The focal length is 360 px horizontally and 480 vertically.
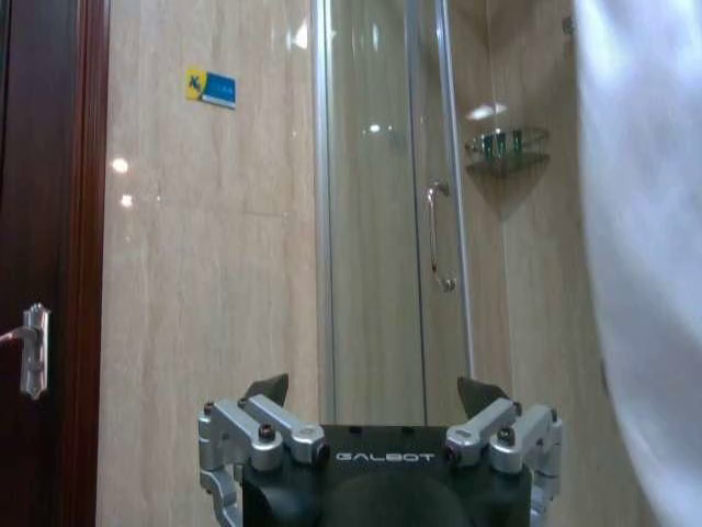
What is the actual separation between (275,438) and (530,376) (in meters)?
1.445

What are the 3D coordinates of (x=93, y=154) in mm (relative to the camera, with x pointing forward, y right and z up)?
(764, -574, 175)

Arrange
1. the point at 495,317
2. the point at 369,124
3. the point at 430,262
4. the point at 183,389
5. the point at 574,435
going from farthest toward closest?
the point at 495,317, the point at 574,435, the point at 369,124, the point at 183,389, the point at 430,262

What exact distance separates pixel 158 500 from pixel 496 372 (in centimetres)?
115.7

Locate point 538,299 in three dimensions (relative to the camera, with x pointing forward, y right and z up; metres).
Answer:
(1.376, 0.686, -0.104)

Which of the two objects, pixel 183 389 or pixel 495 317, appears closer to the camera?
pixel 183 389

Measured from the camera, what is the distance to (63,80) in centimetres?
83.4

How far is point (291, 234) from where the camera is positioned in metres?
1.005

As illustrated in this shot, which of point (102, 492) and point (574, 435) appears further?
point (574, 435)

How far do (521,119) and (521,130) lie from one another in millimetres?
68

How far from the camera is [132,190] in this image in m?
0.812

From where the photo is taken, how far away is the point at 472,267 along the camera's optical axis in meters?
1.388

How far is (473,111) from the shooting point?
4.951ft

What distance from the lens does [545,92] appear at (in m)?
1.399

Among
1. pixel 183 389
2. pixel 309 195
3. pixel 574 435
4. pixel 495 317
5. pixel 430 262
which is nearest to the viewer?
pixel 430 262

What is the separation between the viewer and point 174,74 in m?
0.888

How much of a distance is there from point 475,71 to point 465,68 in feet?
0.192

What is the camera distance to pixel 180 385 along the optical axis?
2.692 ft

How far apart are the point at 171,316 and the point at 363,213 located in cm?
49.9

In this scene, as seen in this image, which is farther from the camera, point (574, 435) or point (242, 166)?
point (574, 435)

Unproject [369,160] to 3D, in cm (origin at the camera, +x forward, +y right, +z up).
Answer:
(92.3, 2.5, 19.8)

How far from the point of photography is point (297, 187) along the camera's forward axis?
1.031m

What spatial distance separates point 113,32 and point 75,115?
0.180m
